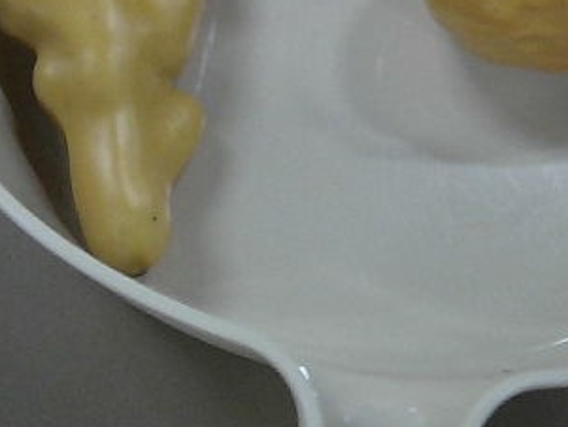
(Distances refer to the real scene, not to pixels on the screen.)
Distance between the spot at pixel 21,301 and the spot at pixel 193,254 please
Answer in a sentence.
The actual distance between the spot at pixel 21,301 and the spot at pixel 193,254 is close to 4.4 centimetres.
Distance between the spot at pixel 291,288 and the spot at pixel 153,356 please
Answer in a sentence.
The actual distance between the spot at pixel 291,288 and the spot at pixel 153,356 is close to 3.8 centimetres.
Distance between the spot at pixel 367,121 and the spot at pixel 253,97 please
Answer in a sentence.
The actual distance between the spot at pixel 367,121 and the spot at pixel 253,97 is close to 3.1 centimetres.
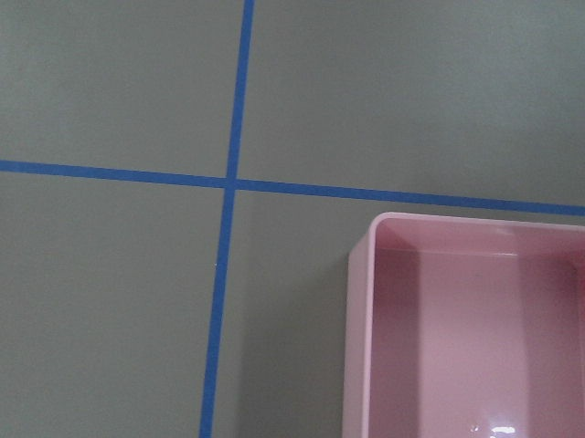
Distance between the spot at pixel 433,211 and the spot at pixel 334,302 please
Answer in a sentence.
The actual distance between the spot at pixel 433,211 and the spot at pixel 334,302 is close to 13.1 centimetres.
Distance between the spot at pixel 256,18 and the spot at pixel 459,321 please
Answer in a sentence.
The actual distance between the spot at pixel 256,18 and the spot at pixel 459,321 is close to 35.3 centimetres.
Distance between the spot at pixel 202,349 and the spot at pixel 579,414 please
Answer in a sentence.
The actual distance between the spot at pixel 202,349 and the spot at pixel 579,414 is close to 34.2 centimetres.
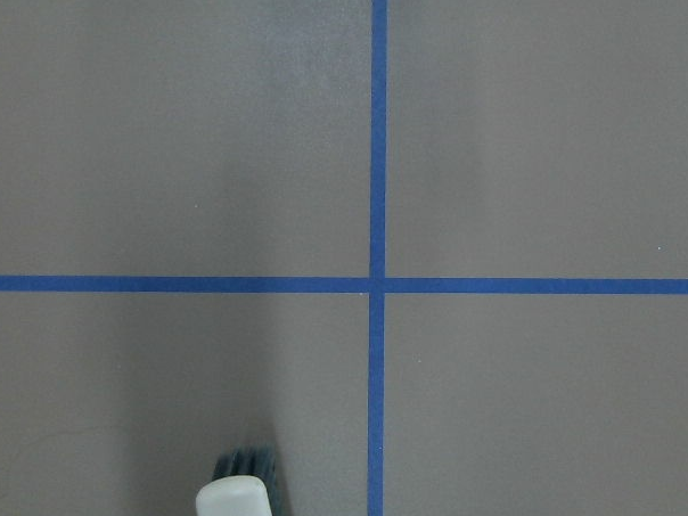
Distance between the spot at pixel 242,147 and the spot at pixel 63,493 please
Answer in a sentence.
The actual distance between the spot at pixel 242,147 and the spot at pixel 63,493 is close to 24.2 centimetres.
Distance between the spot at pixel 630,285 and the spot at pixel 67,273 please
Answer in a sentence.
The actual distance between the spot at pixel 630,285 and the spot at pixel 67,273 is close to 35.8 centimetres.
Distance between the spot at pixel 270,39 and the spot at pixel 424,394 please
Answer in a sentence.
The actual distance between the spot at pixel 270,39 and the spot at pixel 424,394 is close to 24.8 centimetres.
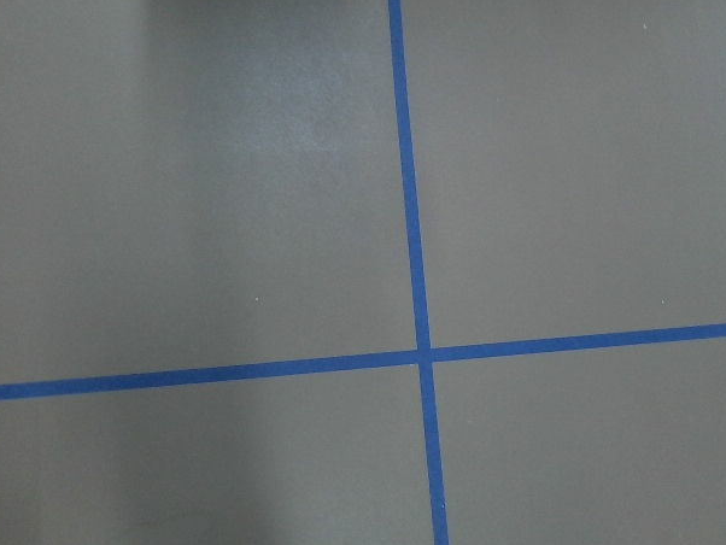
Distance between the spot at pixel 320,141 and the spot at pixel 441,513 please
Answer in a sentence.
The actual distance between the spot at pixel 320,141 and the spot at pixel 441,513 is close to 27.6 centimetres.
Distance between the spot at pixel 689,326 and the spot at pixel 281,30 please
Answer in a sentence.
The actual distance between the spot at pixel 689,326 and the spot at pixel 281,30 is close to 37.8 centimetres.
Distance between the spot at pixel 537,470 and the spot at pixel 154,77 please
Answer in a sentence.
The actual distance between the spot at pixel 537,470 and the spot at pixel 154,77 is close to 39.3 centimetres.
